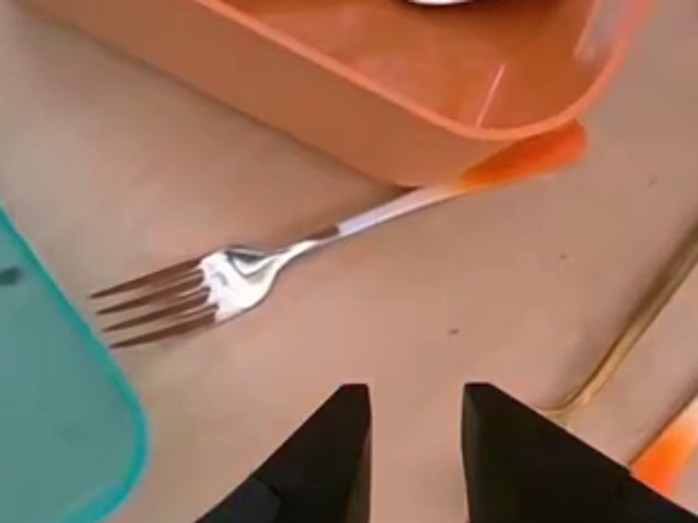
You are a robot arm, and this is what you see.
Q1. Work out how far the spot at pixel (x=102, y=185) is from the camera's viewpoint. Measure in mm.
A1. Approximately 230 millimetres

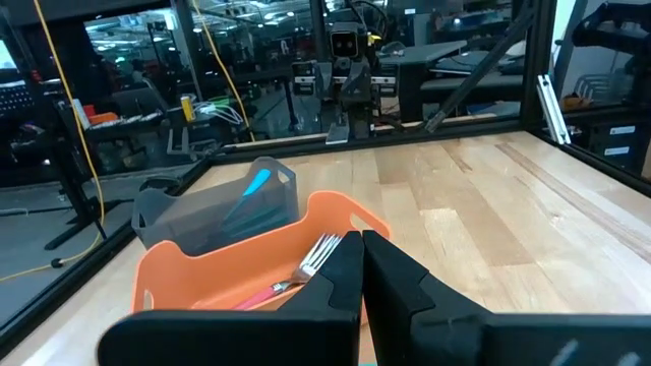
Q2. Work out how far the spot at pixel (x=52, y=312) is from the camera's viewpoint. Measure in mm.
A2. Approximately 360 millimetres

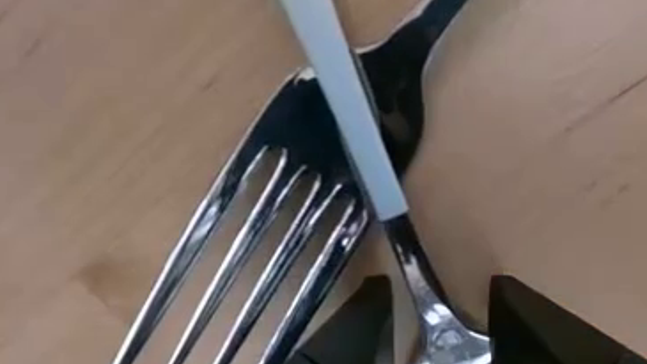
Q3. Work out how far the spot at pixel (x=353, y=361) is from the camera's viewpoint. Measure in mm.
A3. Approximately 70 millimetres

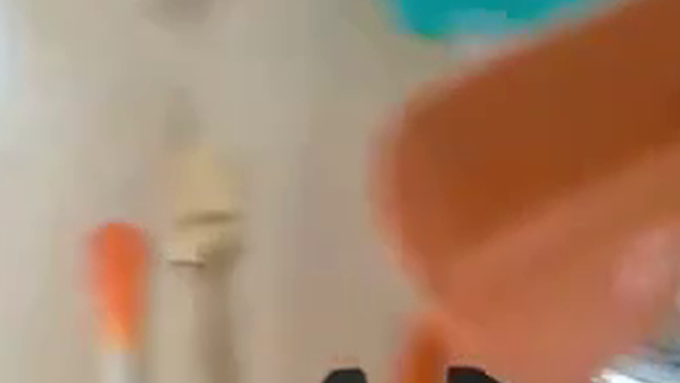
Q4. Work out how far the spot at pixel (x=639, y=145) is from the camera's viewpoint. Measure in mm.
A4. Approximately 303 millimetres

